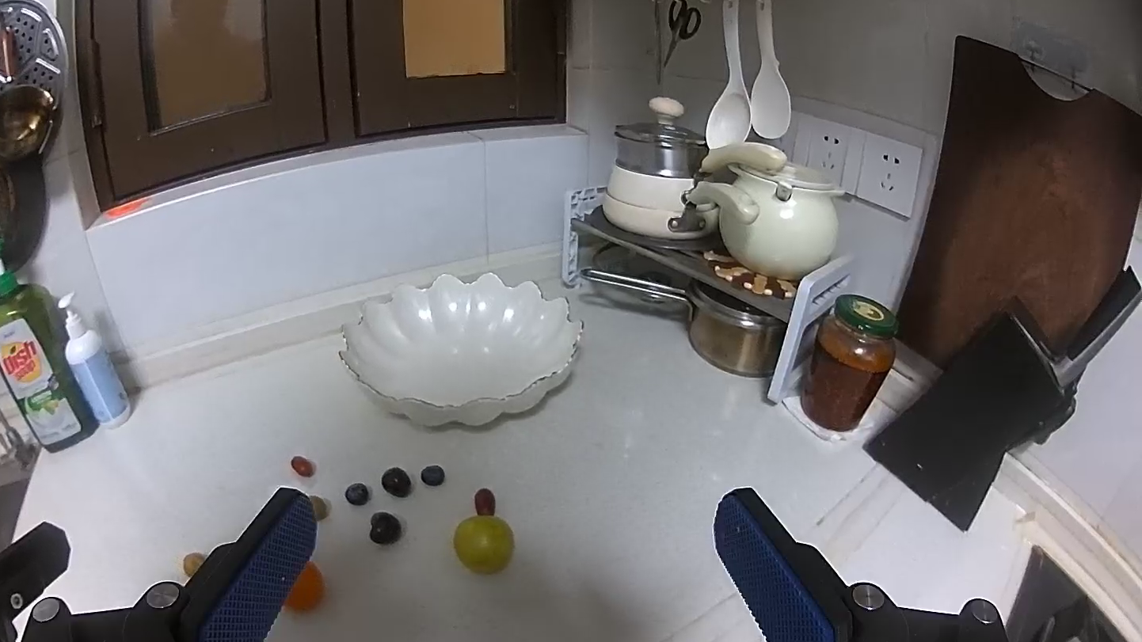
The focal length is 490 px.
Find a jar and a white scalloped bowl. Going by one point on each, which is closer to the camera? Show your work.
Jar: at (854, 353), depth ≈ 43.3 cm
White scalloped bowl: at (453, 349), depth ≈ 63.4 cm
Compare the depths: 43.3 < 63.4
Closer: jar
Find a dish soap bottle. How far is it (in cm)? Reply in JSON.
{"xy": [97, 377], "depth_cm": 44.9}
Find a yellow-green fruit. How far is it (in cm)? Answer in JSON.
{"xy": [484, 539], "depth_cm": 35.1}
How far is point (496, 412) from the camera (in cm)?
47.4
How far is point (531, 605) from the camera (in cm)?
34.0
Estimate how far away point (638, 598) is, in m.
0.34
